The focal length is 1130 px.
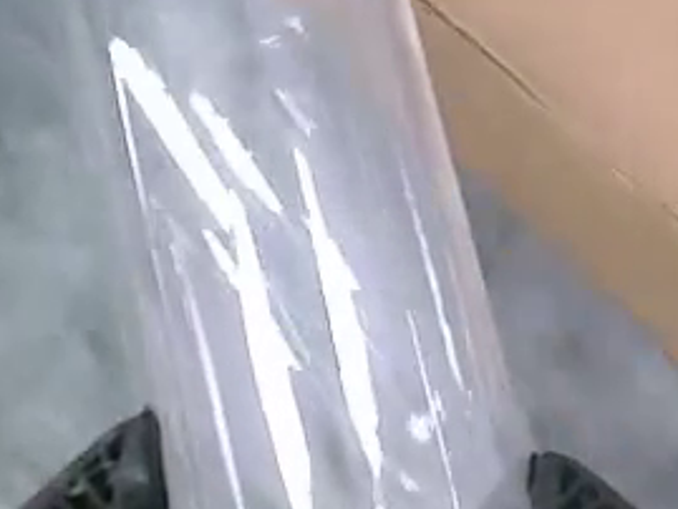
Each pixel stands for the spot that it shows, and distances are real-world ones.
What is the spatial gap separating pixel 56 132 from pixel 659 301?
0.117m

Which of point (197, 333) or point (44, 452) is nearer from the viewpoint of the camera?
point (197, 333)

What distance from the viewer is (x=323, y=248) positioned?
135 mm

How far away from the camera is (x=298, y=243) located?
0.134 metres

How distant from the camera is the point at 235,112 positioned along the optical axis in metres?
0.137

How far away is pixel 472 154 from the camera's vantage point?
0.218 m

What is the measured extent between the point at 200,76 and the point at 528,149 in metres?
0.083

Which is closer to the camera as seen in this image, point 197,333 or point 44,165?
point 197,333

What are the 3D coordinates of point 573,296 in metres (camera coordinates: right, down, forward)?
(0.045, 0.008, 0.214)

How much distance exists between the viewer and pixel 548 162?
0.203 m

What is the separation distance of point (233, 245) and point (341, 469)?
29 millimetres

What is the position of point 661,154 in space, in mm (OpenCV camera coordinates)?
(63, -20, 222)

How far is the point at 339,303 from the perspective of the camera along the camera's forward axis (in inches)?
5.26

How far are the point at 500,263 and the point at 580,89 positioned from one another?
3.9 centimetres

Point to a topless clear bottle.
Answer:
[275, 187]

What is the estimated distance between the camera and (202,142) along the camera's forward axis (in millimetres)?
137

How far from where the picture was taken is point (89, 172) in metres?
0.216
